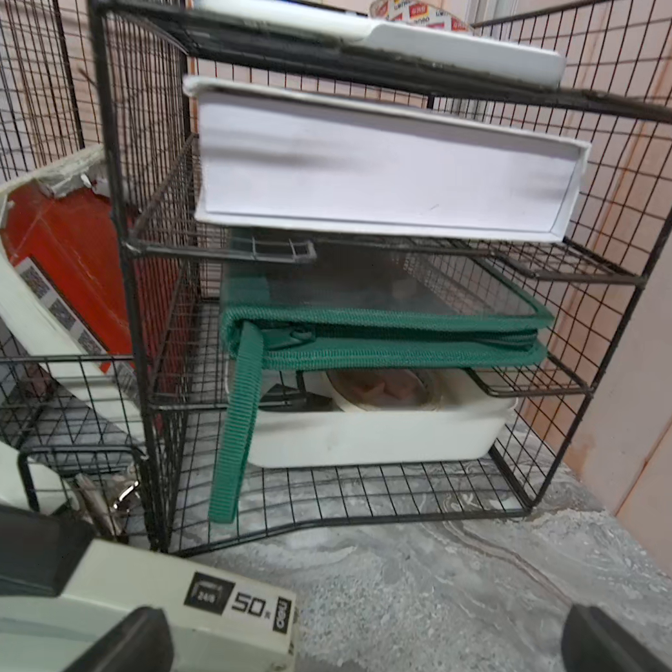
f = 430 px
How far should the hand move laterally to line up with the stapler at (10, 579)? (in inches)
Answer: 5in to the left.
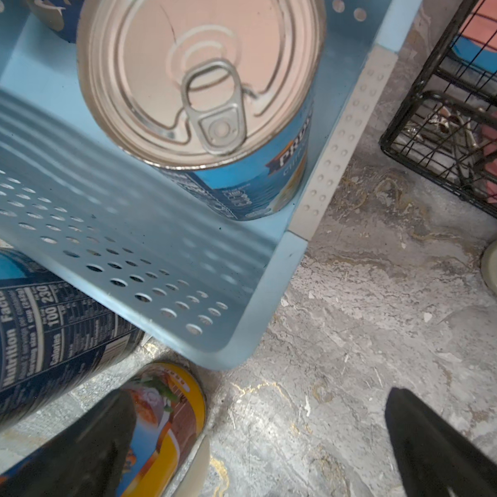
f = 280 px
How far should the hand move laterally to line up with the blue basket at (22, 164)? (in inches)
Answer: 8in to the left.
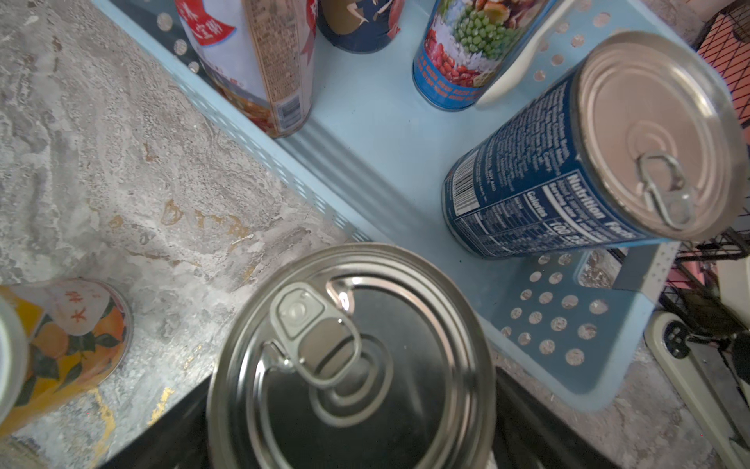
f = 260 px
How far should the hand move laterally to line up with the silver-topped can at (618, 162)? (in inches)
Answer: 4in to the right.
